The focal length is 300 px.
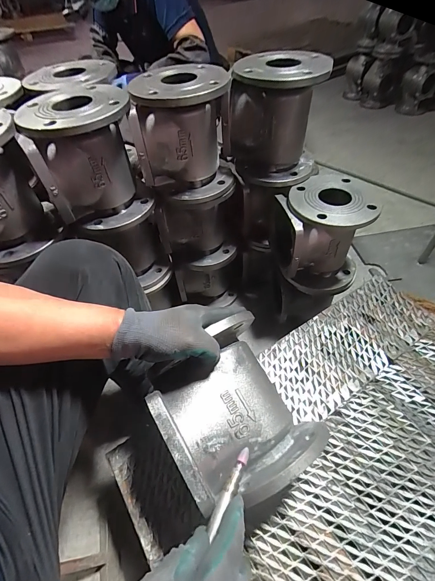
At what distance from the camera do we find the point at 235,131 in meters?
0.691

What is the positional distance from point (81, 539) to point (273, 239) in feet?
2.645

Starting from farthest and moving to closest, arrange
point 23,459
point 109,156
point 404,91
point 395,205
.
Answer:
point 404,91 > point 395,205 > point 109,156 > point 23,459

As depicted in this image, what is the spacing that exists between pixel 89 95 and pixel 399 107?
2.376 metres

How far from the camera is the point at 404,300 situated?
0.693 meters

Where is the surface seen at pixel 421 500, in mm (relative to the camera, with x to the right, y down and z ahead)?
(306, 315, 451)

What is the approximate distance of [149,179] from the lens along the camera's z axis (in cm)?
63.9

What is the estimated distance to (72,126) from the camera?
1.518ft

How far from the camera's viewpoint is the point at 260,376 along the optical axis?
41.7 centimetres

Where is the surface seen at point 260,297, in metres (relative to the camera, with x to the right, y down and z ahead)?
(0.136, 0.022, 0.942)

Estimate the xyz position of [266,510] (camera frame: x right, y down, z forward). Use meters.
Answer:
(0.074, 0.331, 0.451)

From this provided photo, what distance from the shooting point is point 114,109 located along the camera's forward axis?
19.31 inches

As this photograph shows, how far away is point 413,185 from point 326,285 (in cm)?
116.2

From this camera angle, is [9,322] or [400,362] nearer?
[9,322]

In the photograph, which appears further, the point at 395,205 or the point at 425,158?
the point at 425,158

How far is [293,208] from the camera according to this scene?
0.618 metres

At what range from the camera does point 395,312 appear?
670 mm

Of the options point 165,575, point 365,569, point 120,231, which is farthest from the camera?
point 120,231

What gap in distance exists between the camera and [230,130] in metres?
0.695

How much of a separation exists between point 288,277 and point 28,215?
564 millimetres

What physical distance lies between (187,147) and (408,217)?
1.051 meters

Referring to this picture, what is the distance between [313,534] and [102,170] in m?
0.674
